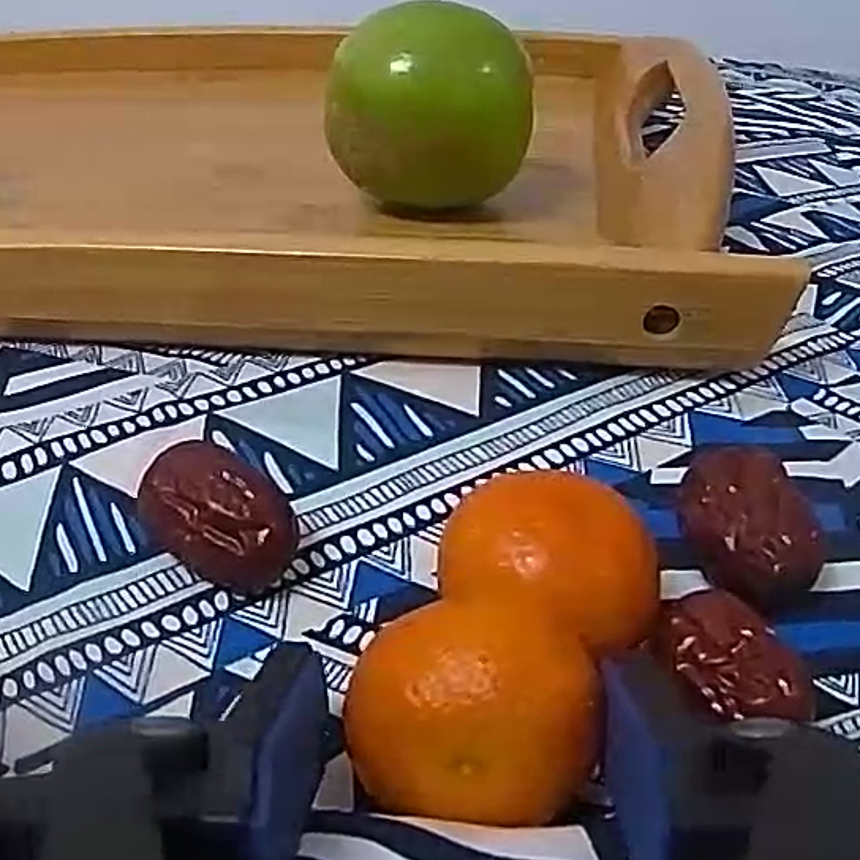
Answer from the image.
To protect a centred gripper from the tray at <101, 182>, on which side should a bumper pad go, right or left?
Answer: left
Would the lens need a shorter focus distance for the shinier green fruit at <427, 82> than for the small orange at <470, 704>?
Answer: no
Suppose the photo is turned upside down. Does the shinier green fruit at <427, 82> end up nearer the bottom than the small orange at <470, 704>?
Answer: yes
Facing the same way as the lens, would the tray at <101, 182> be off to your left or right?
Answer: left
